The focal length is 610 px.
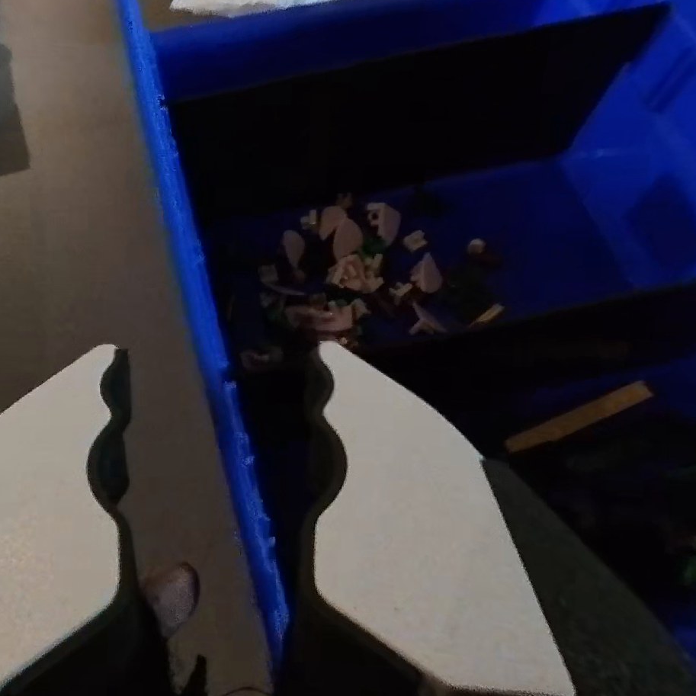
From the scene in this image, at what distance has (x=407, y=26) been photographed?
0.32 m

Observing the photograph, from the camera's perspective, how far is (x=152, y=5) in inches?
14.49

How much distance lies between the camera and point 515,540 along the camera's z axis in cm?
8.4

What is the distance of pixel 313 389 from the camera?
122mm

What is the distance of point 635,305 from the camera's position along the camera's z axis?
217 millimetres

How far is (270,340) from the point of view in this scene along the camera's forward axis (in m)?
0.27

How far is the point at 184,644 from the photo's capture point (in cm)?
20.4

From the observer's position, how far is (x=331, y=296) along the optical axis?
0.920ft
